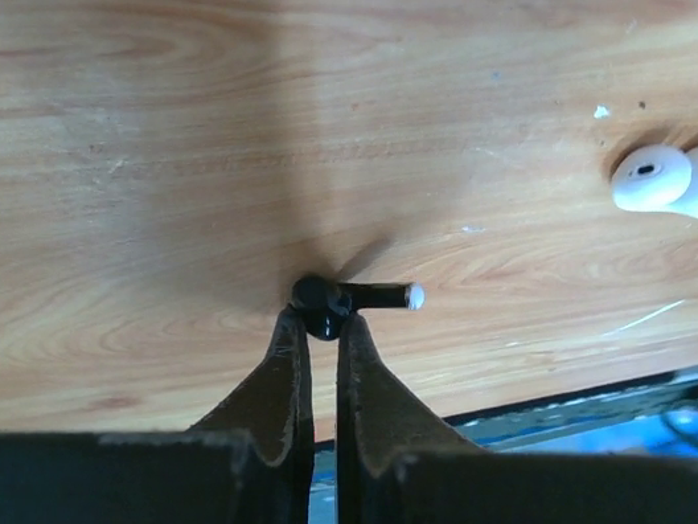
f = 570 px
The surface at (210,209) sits 10.7 centimeters from the camera.
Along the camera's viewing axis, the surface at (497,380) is 27.6 centimeters out.
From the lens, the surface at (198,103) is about 8.4 centimeters away.
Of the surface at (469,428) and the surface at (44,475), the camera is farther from the surface at (469,428).
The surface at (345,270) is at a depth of 14.1 centimeters.
